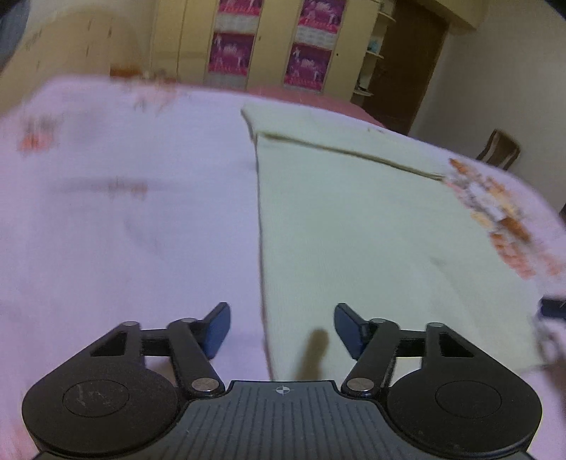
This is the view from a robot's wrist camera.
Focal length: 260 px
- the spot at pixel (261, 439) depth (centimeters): 4.7
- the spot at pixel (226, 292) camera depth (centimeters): 18.1
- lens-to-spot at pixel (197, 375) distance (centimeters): 6.5
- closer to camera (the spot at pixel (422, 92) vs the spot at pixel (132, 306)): spot at pixel (132, 306)
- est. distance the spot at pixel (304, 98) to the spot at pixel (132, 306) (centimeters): 193.2
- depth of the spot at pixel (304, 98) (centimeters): 172.1
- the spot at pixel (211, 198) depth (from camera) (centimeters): 24.9
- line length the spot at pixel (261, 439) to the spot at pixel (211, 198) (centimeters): 23.0
